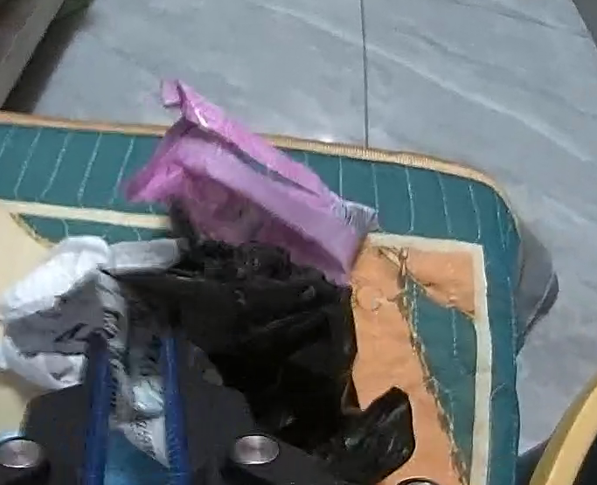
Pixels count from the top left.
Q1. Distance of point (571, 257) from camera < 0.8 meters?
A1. yes

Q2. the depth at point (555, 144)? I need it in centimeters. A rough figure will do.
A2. about 65 centimeters

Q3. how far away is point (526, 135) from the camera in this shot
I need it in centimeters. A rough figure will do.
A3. about 66 centimeters

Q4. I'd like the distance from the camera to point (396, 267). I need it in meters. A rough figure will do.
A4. about 0.25 meters

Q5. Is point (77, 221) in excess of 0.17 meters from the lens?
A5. yes

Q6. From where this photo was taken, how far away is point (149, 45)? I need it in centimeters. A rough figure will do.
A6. about 67 centimeters

